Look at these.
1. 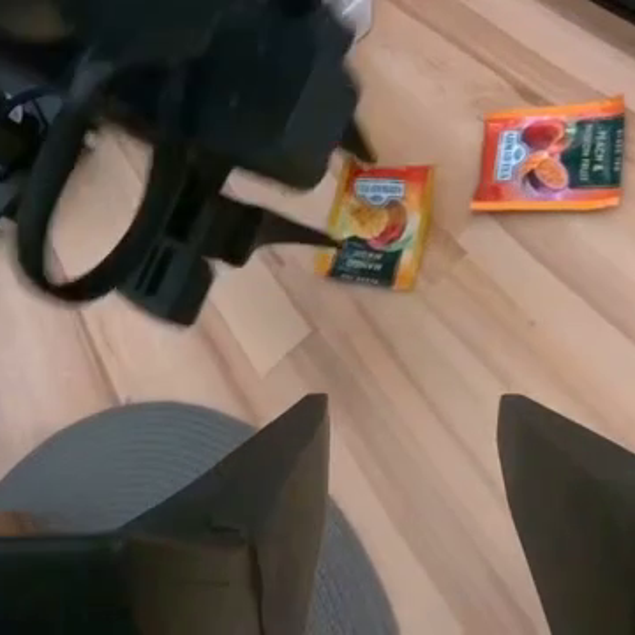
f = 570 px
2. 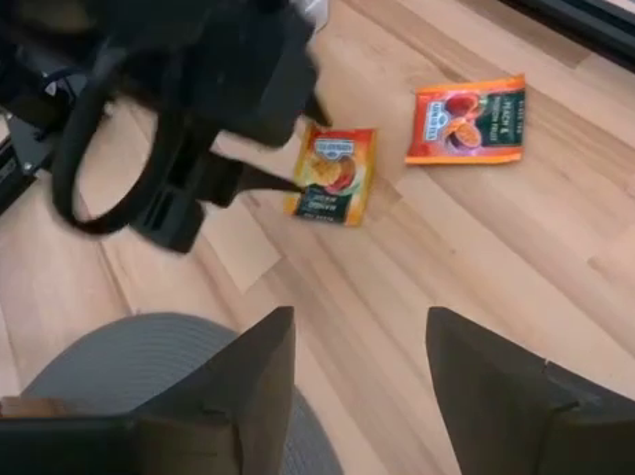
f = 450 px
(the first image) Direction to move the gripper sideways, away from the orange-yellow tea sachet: left.
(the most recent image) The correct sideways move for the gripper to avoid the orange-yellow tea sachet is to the left.
